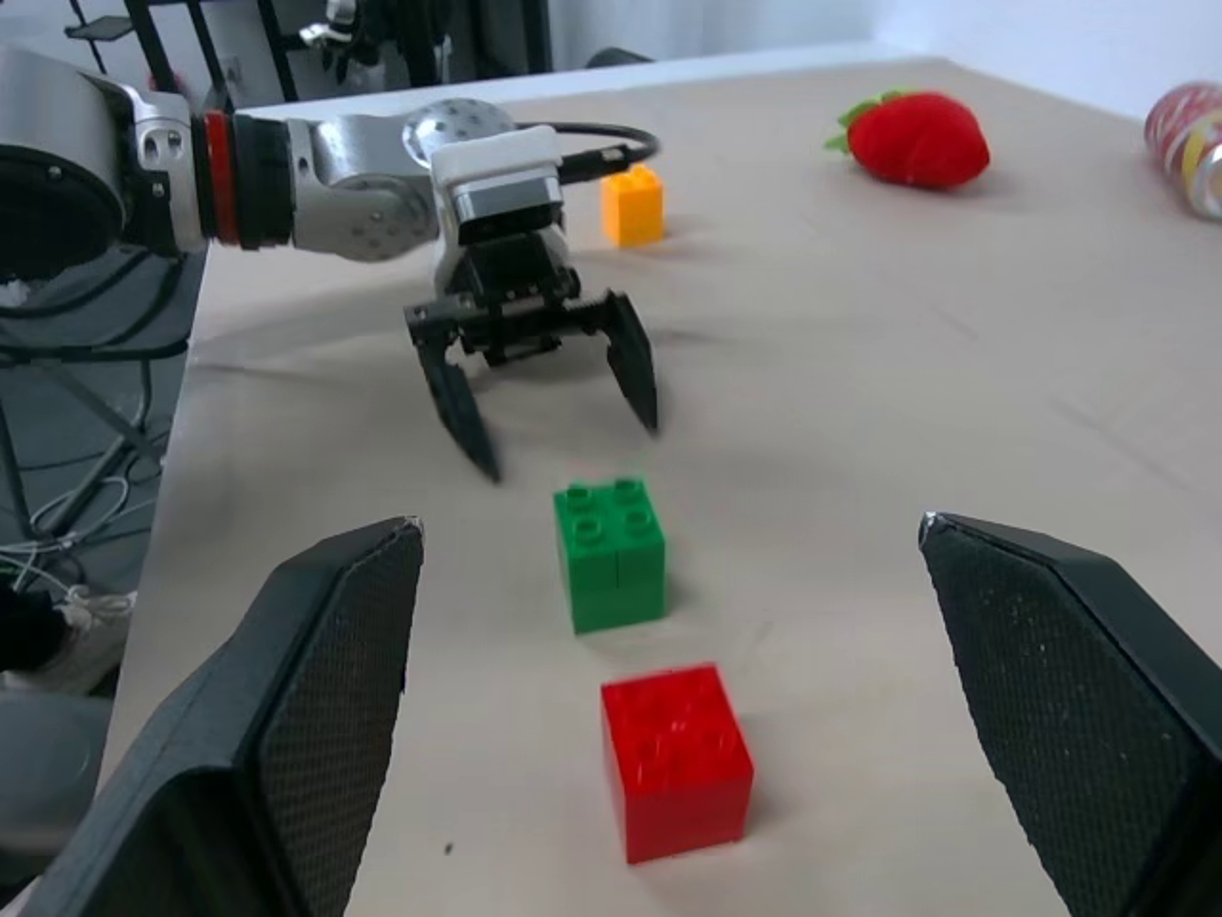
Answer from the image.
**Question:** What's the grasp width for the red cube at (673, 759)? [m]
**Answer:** 0.029 m

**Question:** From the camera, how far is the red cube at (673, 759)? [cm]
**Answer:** 16.3 cm

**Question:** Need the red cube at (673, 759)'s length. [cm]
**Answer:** 4.3 cm

